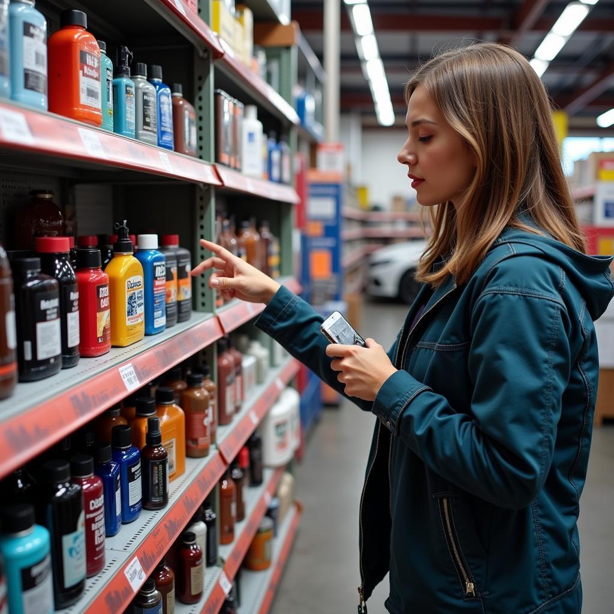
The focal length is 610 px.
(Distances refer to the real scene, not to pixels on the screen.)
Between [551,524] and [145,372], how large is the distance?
878 millimetres

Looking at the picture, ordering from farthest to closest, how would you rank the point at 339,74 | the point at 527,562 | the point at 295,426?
the point at 339,74
the point at 295,426
the point at 527,562

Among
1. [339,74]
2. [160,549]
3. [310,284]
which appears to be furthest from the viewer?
[339,74]

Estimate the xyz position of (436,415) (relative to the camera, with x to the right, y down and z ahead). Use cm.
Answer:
(23, 19, 108)

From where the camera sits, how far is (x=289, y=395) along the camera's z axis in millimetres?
3295

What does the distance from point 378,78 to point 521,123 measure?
10657 millimetres

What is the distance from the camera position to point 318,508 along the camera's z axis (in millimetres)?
3418

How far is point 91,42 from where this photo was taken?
3.85 ft

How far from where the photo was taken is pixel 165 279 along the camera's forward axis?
5.30 ft

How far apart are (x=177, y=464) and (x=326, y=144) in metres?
4.97

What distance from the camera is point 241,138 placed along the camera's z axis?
237 cm

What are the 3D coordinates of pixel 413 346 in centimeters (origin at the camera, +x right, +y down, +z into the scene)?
(23, 9, 130)

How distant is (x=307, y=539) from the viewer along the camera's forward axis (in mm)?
3084

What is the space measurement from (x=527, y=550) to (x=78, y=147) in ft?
3.52

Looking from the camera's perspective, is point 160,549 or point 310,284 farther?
point 310,284

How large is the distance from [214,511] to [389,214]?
1286 centimetres

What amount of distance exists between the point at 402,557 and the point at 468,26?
971cm

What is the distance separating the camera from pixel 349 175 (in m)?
10.4

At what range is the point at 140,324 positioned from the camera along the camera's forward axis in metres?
1.47

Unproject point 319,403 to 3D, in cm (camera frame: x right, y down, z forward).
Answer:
(11, 81, 507)

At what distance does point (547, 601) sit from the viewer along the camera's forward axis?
3.80 feet

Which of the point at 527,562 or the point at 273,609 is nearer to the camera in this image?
the point at 527,562

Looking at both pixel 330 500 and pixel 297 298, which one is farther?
pixel 330 500
